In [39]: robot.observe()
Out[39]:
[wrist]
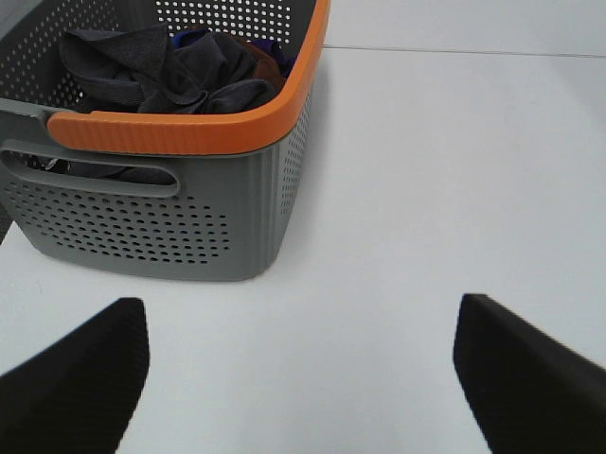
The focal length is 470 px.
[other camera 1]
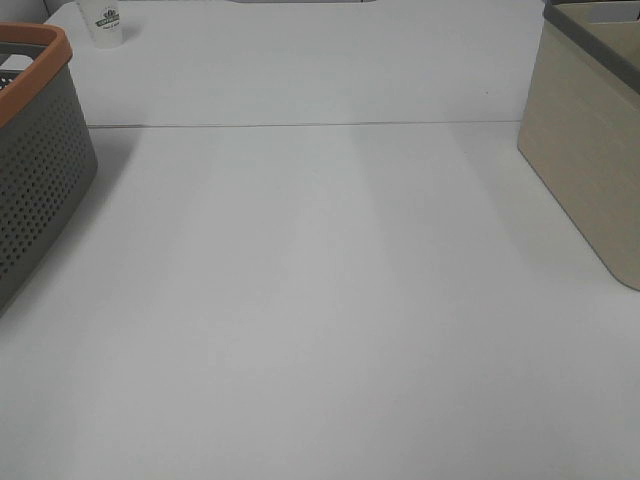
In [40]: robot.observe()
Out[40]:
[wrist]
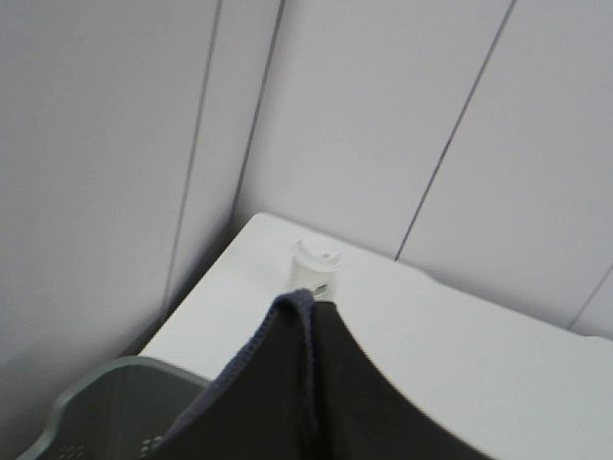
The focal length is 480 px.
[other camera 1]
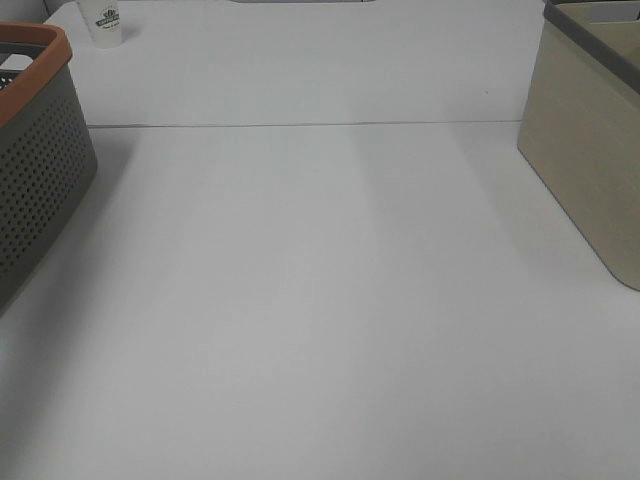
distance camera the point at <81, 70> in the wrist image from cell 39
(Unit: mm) Approx. 447 millimeters.
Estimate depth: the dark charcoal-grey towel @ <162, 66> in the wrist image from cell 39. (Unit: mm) Approx. 430 millimeters.
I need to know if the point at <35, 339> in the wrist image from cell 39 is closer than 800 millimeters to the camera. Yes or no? Yes.
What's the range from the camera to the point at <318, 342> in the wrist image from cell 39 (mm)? Approx. 388 millimeters.
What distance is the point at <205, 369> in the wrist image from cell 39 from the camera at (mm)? Approx. 369 millimeters.
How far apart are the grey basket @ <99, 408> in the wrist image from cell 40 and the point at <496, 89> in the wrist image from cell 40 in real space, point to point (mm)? Approx. 825 millimeters.
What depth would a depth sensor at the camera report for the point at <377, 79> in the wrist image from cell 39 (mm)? Approx. 658 millimeters.
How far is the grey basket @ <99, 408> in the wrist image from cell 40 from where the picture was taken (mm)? Approx. 442 millimeters.
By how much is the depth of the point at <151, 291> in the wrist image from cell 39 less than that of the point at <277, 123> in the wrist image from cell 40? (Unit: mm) 615 millimeters.
